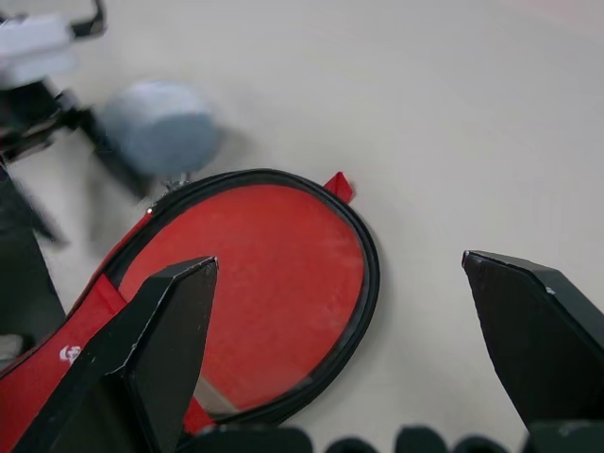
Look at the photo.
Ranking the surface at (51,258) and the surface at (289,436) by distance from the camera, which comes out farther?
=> surface at (51,258)
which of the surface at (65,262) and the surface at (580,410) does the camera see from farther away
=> surface at (65,262)
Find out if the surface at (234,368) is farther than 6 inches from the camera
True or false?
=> true
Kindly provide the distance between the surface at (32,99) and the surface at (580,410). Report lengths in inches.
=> 11.8
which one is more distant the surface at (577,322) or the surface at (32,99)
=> surface at (32,99)
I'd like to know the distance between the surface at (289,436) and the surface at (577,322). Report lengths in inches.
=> 2.1
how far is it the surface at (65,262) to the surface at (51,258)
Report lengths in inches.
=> 0.5
